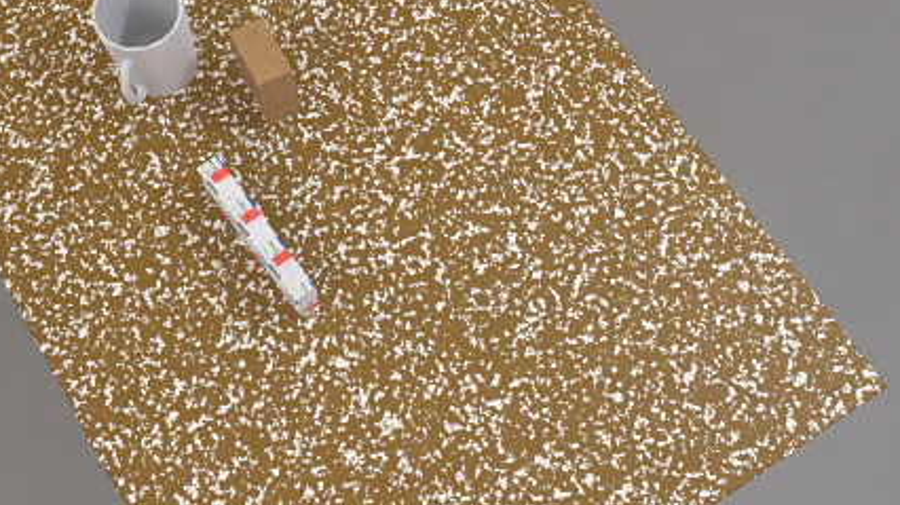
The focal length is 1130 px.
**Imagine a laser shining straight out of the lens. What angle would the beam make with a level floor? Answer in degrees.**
About 71°

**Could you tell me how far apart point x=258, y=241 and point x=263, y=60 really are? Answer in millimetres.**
About 183 mm

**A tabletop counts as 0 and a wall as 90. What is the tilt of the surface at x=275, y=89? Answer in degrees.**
About 89°

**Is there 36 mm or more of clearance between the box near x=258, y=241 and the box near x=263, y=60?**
Yep

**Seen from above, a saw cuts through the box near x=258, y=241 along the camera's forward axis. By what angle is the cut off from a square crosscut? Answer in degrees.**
About 53°

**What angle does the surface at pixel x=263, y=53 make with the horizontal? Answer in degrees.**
About 0°

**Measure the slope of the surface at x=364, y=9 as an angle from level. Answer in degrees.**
About 0°

